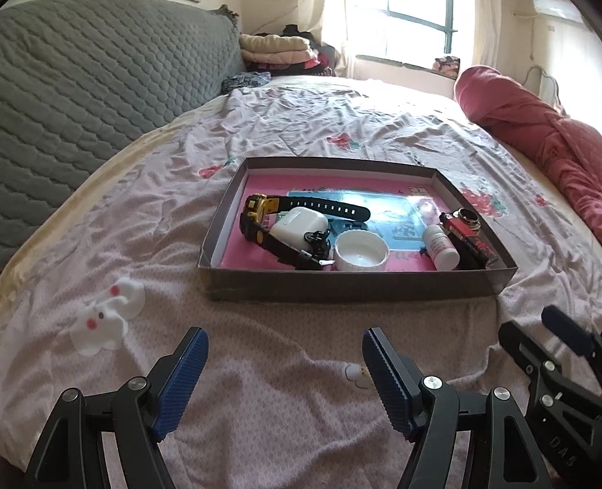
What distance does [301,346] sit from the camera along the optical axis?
0.579ft

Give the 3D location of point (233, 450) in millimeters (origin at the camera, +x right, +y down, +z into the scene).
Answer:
(-39, 122, 113)

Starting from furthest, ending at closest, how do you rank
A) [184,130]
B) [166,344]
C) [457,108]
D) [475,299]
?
[457,108] > [184,130] > [475,299] > [166,344]

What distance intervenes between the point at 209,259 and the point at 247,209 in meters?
0.057

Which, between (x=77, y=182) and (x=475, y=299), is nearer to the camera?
(x=475, y=299)

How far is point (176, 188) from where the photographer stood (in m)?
0.345

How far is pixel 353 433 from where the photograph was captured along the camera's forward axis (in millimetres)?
128

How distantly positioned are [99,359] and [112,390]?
3.0 cm

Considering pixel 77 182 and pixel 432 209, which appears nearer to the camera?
pixel 432 209

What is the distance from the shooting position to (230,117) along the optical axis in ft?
1.845

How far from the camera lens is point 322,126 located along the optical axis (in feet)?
1.768

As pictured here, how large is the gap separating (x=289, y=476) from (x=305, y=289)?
5.28 inches

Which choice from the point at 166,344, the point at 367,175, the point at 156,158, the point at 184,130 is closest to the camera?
the point at 166,344

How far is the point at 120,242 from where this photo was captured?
0.245 meters

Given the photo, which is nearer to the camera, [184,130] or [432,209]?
[432,209]

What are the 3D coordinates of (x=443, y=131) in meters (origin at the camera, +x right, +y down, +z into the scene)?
(0.408, -0.328, 0.600)

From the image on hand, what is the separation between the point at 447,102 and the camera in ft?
3.889

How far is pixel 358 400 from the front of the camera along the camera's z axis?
0.480 feet

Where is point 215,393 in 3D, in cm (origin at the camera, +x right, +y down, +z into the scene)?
(-5.7, 10.0, 14.5)

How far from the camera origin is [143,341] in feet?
0.540

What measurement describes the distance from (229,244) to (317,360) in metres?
0.143

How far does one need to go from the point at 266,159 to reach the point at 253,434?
333 mm

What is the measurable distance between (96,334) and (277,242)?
0.585 ft
